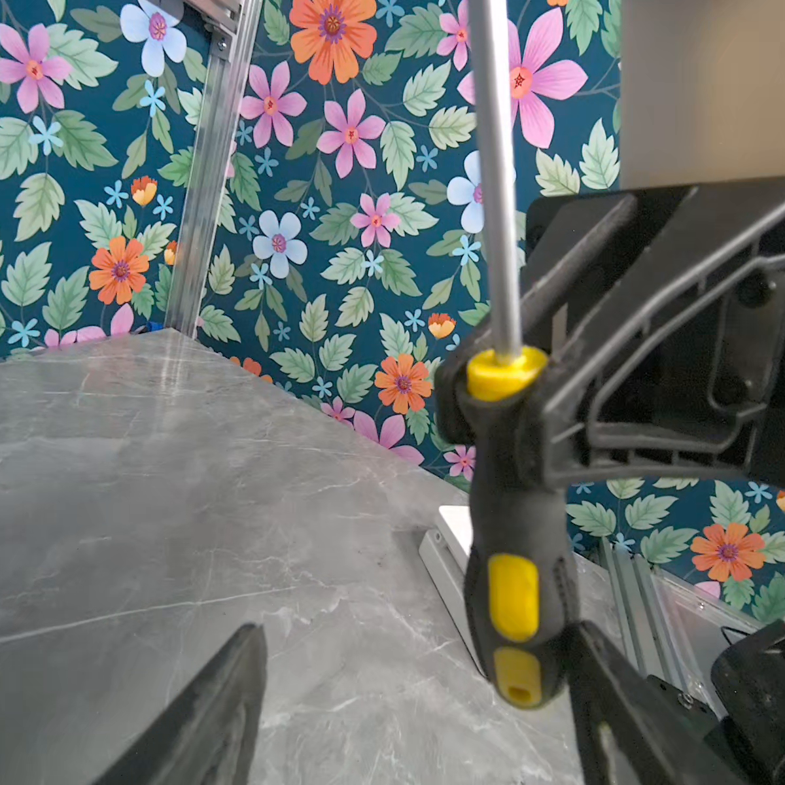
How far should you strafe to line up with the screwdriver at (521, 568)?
19 millimeters to the right.
